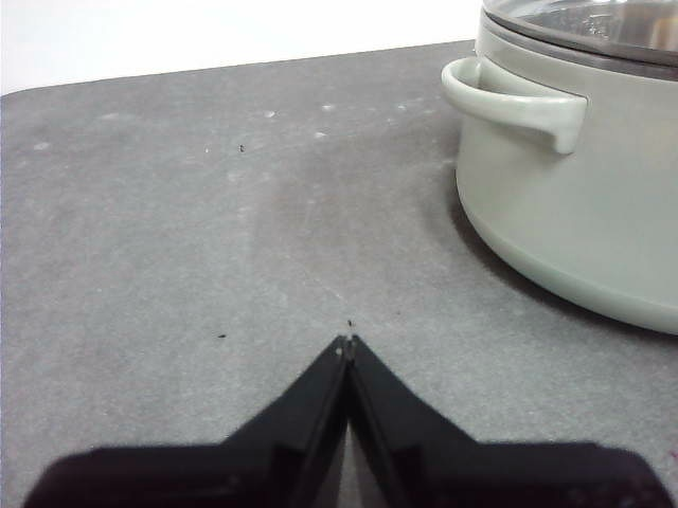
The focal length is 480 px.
In terms of distance from the camera, by what margin does the surface at column 556, row 387 exceed the surface at column 642, row 59?
A: 37.4 centimeters
B: 5.0 centimeters
C: 19.1 centimeters
D: 9.7 centimeters
B

How far from the surface at column 396, row 251 is the surface at column 420, row 112?
A: 14.2 centimeters
B: 23.8 centimeters
B

What's the z-distance of the surface at column 476, row 160 from the camera?
A: 27.5 centimeters
B: 53.2 centimeters
A

The surface at column 645, row 170 is how far from the camera?
A: 10.6 centimeters
B: 34.7 centimeters
C: 62.7 centimeters
D: 19.2 centimeters
D

Depth of the surface at column 396, row 251 from the viewer?
A: 219.1 centimeters
B: 31.8 centimeters
C: 115.2 centimeters
D: 60.5 centimeters
B

What's the distance to the surface at column 292, row 473 from the camera position?
A: 2.3 centimeters
B: 3.9 centimeters
C: 6.6 centimeters
D: 11.0 centimeters
C

Say whether the surface at column 420, row 112 is located less than 20 centimeters from the camera that shot this.
A: No
B: Yes
A

